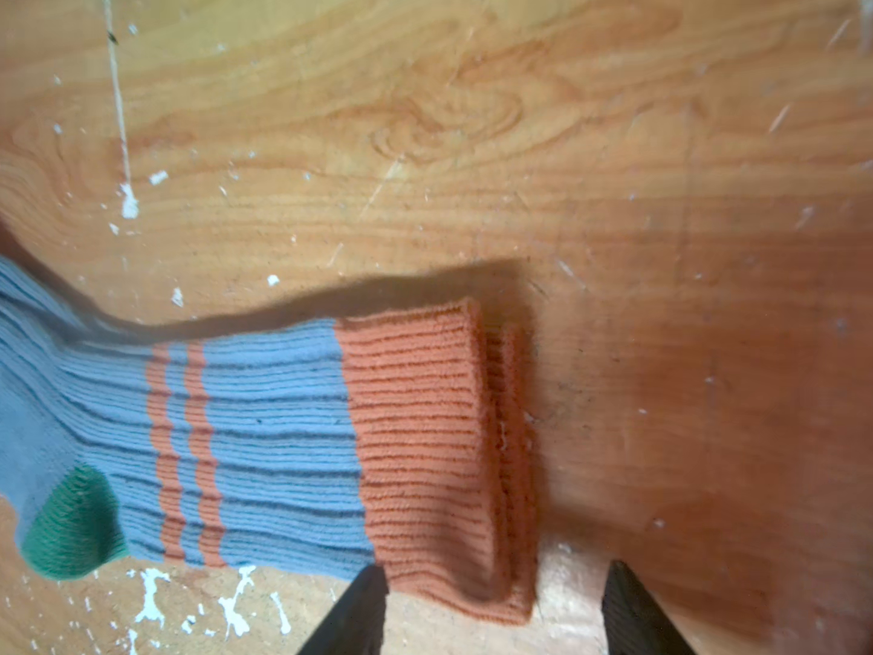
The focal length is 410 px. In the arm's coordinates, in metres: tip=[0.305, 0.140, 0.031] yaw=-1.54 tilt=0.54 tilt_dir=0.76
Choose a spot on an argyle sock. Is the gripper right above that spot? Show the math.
Argyle sock: pixel (321, 447)
Going straight down, the gripper lands at: (517, 558)
Error right in the image ≈ -0.064 m
Error up in the image ≈ 0.022 m
Image right, in the arm's axes = (cos(yaw), sin(yaw)) = (cos(-1.54), sin(-1.54)) = (0.031, -1.000)
Image up, in the arm's axes = (-sin(yaw), cos(yaw)) = (1.000, 0.031)
Move = error right × image right + error up × image up = -0.064 × (0.031, -1.000) + 0.022 × (1.000, 0.031) = (0.020, 0.065) m
Goal = tip + move = (0.305, 0.140) + (0.020, 0.065) = (0.325, 0.205) m
Length of the move = √(0.020² + 0.065²) = 0.068 m
Lined up (within 0.02 m)? 0.068 ≥ 0.02, so no
